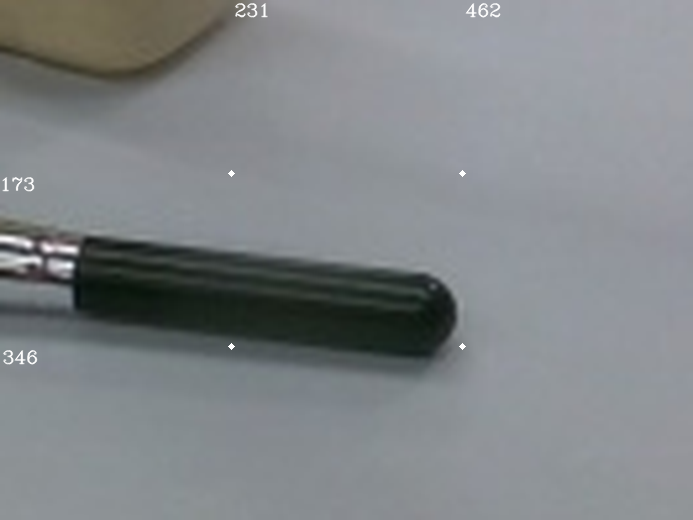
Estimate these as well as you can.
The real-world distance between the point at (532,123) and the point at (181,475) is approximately 15.6 centimeters.
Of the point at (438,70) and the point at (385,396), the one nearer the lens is the point at (385,396).
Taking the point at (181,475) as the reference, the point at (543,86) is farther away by 12.2 centimeters.
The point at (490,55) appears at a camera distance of 35.6 centimeters.
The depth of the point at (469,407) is 23.7 centimeters.
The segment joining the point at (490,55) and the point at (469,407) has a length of 15.2 centimeters.
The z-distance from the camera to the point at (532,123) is 32.4 centimeters.
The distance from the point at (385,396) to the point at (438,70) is 13.9 centimeters.
